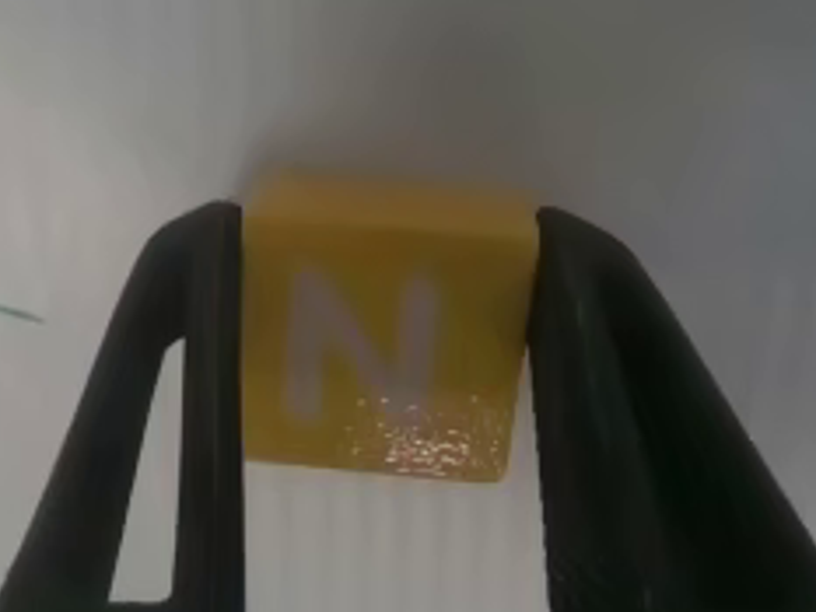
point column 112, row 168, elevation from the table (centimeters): 0.0
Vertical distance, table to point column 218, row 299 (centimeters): 2.6
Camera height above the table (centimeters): 12.6
